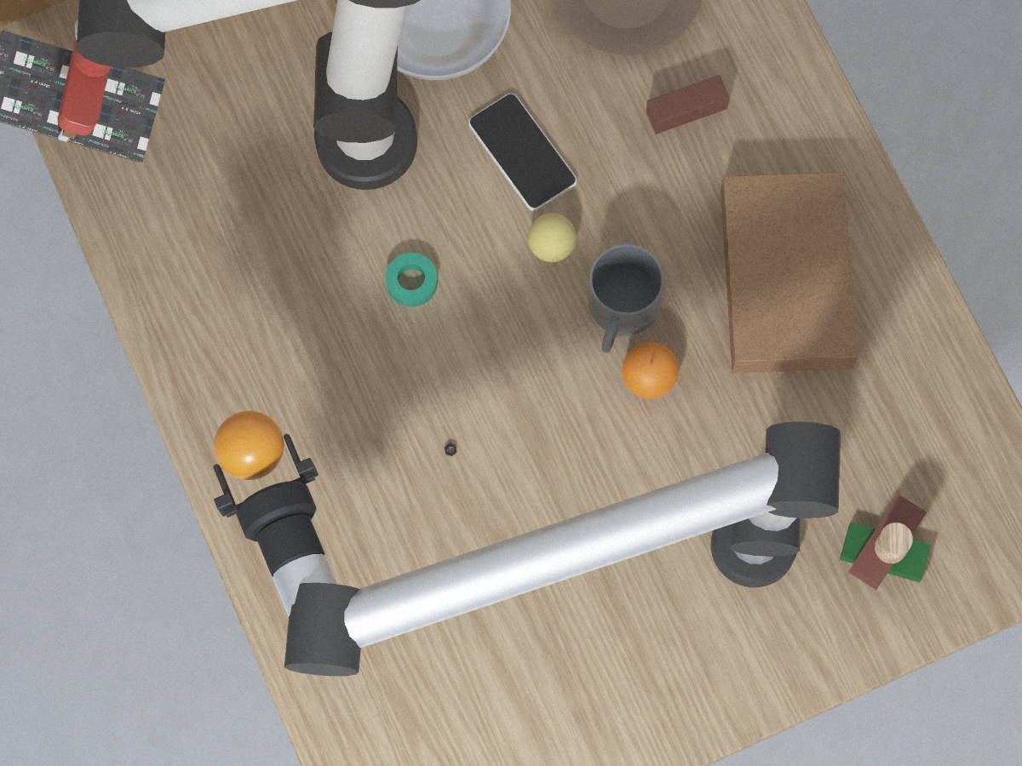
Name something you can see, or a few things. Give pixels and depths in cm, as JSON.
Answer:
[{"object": "box", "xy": [788, 272], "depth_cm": 273.6}, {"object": "block", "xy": [687, 104], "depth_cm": 280.7}]

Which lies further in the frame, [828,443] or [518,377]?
[518,377]

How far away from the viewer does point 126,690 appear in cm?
361.8

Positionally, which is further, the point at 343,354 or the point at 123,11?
the point at 343,354

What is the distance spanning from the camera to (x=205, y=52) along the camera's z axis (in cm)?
287.6

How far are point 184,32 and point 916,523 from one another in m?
1.048

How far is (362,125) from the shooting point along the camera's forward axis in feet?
8.714

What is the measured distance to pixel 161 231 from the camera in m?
2.813

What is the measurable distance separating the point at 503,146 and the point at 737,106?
28.2 centimetres

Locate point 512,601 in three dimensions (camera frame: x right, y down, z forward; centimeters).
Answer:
(0.1, 24.5, 268.3)

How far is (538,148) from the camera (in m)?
2.826

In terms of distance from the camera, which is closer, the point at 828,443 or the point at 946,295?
the point at 828,443

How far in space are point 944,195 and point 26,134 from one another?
1480 mm

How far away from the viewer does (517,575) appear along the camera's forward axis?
7.646ft

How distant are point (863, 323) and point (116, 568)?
140.3 centimetres

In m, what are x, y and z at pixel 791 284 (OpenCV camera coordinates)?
(0.320, -0.112, 2.732)

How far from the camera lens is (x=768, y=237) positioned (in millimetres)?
2748

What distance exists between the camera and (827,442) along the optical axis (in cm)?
233.1
